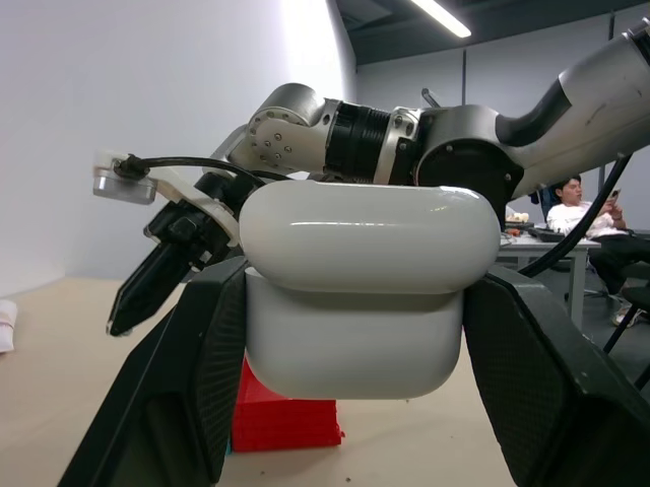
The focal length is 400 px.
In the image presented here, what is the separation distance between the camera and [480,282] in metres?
0.09

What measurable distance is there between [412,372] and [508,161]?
21.9cm

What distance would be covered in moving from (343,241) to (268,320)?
25 mm

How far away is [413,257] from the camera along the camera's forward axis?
7.6 centimetres

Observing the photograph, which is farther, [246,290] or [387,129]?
[387,129]

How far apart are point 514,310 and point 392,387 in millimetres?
32

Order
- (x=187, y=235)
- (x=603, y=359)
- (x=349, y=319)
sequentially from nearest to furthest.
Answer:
(x=603, y=359), (x=349, y=319), (x=187, y=235)

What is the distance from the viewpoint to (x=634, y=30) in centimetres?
23.7

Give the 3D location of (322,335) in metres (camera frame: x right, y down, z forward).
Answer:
(0.000, 0.019, 0.085)

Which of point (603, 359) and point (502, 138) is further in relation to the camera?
point (502, 138)

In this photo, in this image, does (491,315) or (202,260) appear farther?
(202,260)

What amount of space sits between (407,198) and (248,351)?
0.05 m

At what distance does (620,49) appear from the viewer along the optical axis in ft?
0.76

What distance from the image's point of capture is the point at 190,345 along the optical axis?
63 millimetres

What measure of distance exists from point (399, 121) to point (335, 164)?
5.5 cm

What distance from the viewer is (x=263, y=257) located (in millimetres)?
77

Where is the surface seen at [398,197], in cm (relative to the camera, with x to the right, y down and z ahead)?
(1.5, -1.0, 8.0)

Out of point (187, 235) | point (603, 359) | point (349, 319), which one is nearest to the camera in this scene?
point (603, 359)

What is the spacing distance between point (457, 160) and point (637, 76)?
4.21 inches

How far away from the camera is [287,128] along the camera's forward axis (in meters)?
0.28

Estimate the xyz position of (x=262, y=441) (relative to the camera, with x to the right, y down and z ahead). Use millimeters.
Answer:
(-41, 138, 276)

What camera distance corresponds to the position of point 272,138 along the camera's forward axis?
292 mm

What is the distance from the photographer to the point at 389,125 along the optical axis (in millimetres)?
283
